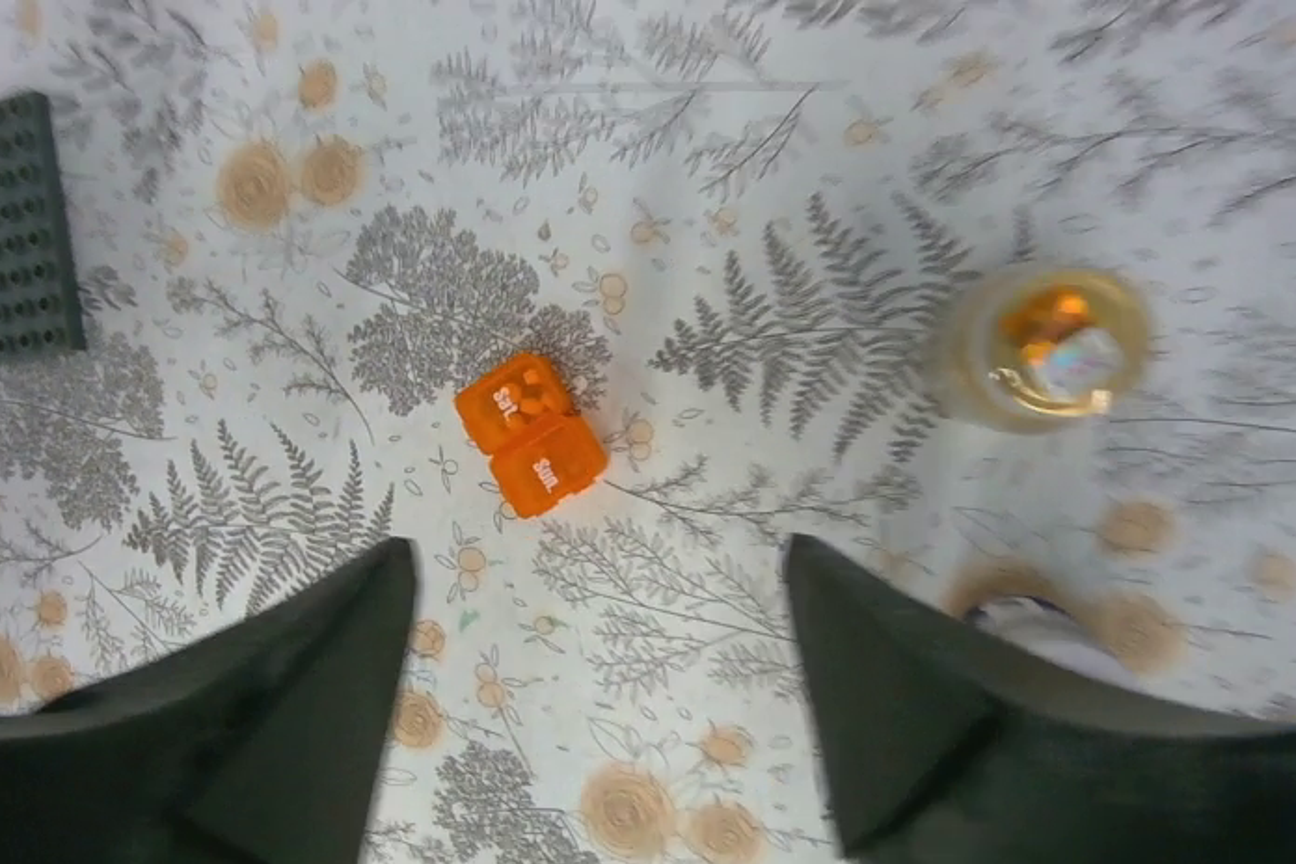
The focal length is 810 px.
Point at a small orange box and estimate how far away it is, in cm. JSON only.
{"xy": [516, 395], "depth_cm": 31.9}
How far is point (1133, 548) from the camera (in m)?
0.285
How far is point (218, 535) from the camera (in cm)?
39.0
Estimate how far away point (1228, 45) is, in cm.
26.6
